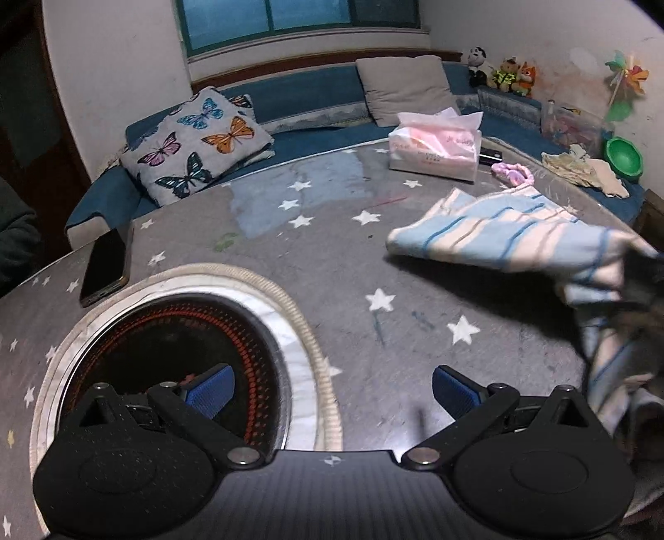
Seen from the camera, point (193, 346) lies at a depth of 23.5 cm.
Measured in 3D, the distance from point (359, 500) to point (541, 158) is 160.5 cm.
The straight-line distance between point (193, 346) and point (389, 380) is 15.9 cm.
Looking at point (359, 500) and point (158, 326), what sits nearer the lens is point (359, 500).
The z-distance from the camera to point (536, 373) is 17.7 cm.
The distance between the lens and point (541, 158) is 112.1 cm.
Along the camera's viewing axis, point (417, 341) is 21.2 cm out.
Point (389, 380) appears at a camera distance of 19.4 cm.
